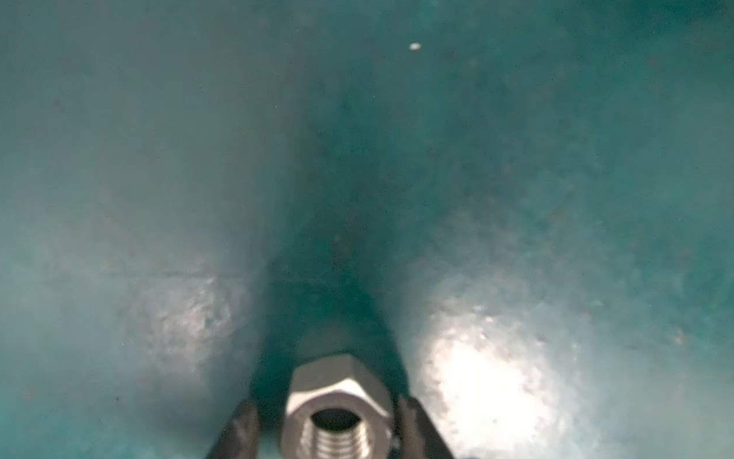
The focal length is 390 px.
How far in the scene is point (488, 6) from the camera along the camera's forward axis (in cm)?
8.0

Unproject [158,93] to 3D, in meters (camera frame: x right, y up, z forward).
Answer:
(-0.045, 0.027, 0.078)

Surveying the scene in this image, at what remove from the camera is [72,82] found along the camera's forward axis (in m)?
0.075

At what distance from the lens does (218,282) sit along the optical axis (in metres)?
0.089

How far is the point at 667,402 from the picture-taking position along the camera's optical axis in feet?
0.344

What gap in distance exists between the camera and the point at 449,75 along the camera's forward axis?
3.23 inches

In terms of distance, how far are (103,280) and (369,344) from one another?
64mm

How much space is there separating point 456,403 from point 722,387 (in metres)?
0.063

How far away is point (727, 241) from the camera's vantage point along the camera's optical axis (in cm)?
9.6

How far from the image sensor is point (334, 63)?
8.0 cm

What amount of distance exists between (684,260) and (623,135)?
3.1cm

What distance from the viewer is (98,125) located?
78mm

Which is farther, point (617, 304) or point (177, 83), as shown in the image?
point (617, 304)

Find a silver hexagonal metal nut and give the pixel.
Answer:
(335, 434)

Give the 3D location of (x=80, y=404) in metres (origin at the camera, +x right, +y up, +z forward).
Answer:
(-0.072, -0.041, 0.093)

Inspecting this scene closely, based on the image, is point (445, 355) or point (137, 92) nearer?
point (137, 92)

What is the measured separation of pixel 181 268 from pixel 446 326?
0.063 meters
